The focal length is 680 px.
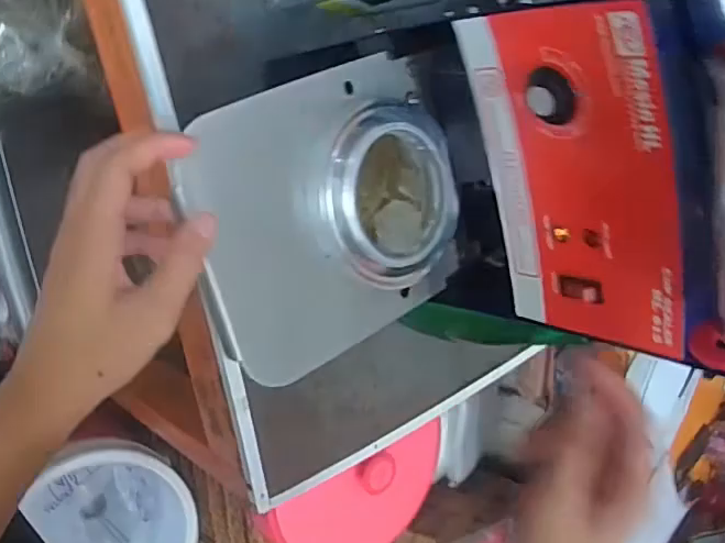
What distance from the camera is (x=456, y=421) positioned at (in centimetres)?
174.9

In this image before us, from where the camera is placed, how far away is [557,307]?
43.4 cm

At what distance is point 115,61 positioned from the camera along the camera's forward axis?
509mm

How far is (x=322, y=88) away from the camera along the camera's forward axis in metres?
0.414

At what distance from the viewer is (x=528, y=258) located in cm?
43.6

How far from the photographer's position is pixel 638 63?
0.322m

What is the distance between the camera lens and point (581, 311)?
417mm

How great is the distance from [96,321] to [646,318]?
307 mm

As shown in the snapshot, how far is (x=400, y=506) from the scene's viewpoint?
1037 millimetres

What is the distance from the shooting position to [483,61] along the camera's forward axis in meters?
0.393

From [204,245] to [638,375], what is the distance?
0.981 m

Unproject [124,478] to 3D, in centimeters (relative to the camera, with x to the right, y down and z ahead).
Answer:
(-38.7, 34.3, 103.1)

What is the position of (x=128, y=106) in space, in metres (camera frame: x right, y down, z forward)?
(-0.183, -0.139, 0.524)

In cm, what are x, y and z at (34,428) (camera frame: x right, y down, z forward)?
(-15.5, 7.5, 28.9)
